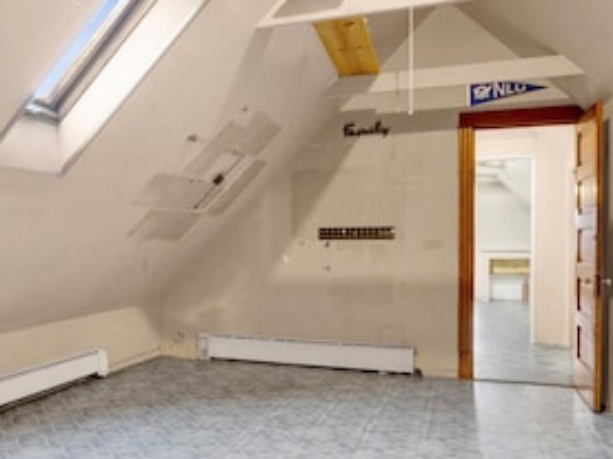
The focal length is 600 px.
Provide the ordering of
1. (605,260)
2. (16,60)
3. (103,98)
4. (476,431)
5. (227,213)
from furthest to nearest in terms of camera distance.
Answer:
(227,213), (605,260), (476,431), (103,98), (16,60)

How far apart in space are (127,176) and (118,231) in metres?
0.65

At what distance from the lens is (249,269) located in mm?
5739

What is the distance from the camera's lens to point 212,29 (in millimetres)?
3052

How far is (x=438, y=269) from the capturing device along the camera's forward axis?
5.38 meters

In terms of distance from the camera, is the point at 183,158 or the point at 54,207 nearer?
the point at 54,207

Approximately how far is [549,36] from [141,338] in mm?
4166

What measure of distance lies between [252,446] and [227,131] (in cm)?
207

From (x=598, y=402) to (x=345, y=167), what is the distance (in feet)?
8.70

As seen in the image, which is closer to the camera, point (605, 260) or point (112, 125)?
point (112, 125)

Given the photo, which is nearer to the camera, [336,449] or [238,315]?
[336,449]

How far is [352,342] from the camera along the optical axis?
550cm

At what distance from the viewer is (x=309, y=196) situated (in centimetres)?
566

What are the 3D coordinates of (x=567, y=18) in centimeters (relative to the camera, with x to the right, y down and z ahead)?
(153, -127, 398)

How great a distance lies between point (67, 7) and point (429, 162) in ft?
12.3

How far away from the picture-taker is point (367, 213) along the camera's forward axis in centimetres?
554

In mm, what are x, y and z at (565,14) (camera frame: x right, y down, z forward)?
(1506, -1290, 3947)

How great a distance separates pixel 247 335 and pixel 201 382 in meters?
0.93

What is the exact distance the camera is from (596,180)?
457 cm

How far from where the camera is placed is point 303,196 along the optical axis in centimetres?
567

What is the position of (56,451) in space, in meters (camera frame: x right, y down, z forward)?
(-1.42, 1.26, 3.18)

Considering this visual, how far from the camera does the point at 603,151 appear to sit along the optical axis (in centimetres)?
463

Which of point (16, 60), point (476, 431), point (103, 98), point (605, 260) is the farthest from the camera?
point (605, 260)
